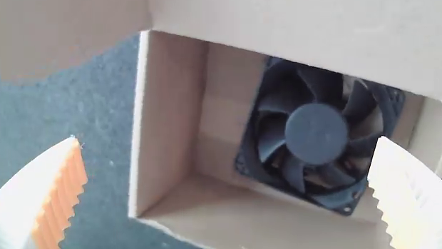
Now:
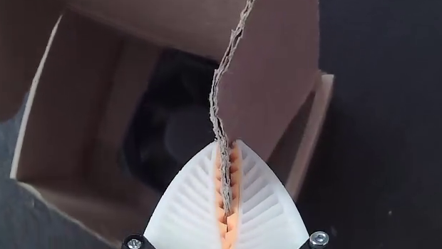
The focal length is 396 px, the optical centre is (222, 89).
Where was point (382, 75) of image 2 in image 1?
out of view
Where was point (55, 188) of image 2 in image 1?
[177, 209]
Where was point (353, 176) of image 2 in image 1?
out of view
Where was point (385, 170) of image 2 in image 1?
out of view
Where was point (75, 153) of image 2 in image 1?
[182, 158]
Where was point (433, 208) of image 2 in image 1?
out of view
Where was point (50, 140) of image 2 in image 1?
[161, 163]
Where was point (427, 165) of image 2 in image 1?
out of view
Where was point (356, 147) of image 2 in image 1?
out of view
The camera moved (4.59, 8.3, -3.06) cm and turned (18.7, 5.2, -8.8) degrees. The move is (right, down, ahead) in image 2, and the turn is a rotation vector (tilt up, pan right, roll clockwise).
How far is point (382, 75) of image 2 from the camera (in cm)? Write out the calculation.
Match in image 1: out of view, so can't triangulate
Depth by eye ≈ 26.2 cm
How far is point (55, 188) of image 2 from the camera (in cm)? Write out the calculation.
Match in image 1: (177, 209)
Lens distortion: too large to triangulate
Depth by eye ≈ 24.5 cm
